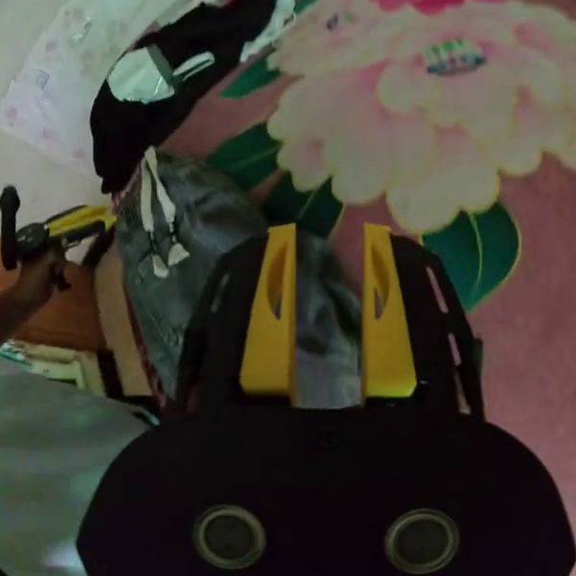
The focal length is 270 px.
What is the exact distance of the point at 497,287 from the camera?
0.193 metres

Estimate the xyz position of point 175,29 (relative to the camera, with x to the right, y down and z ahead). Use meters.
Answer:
(-0.368, -0.717, 0.514)

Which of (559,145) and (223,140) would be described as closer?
(559,145)

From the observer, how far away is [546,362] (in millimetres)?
164

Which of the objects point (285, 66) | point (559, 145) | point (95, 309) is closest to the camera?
point (559, 145)

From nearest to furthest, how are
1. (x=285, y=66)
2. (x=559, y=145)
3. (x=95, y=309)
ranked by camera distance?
(x=559, y=145)
(x=285, y=66)
(x=95, y=309)

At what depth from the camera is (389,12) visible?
0.326 meters

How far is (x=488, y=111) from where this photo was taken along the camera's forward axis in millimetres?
198

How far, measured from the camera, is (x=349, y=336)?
0.233 meters

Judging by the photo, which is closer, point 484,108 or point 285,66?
point 484,108

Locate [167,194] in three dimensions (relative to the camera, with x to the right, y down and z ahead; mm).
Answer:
(-201, -143, 400)

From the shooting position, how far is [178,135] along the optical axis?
571 mm

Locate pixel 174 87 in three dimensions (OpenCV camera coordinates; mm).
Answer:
(-344, -539, 589)

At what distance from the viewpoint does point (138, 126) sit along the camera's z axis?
617 millimetres

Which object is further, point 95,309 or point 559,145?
point 95,309

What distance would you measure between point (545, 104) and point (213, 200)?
45.0cm

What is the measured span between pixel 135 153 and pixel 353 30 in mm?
654

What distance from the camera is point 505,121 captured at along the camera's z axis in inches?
7.43

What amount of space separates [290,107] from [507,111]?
35.8cm

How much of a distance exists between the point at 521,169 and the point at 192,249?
0.408 m

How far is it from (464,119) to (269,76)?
43.9cm

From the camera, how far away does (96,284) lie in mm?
2191

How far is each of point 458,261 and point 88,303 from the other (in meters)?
2.560
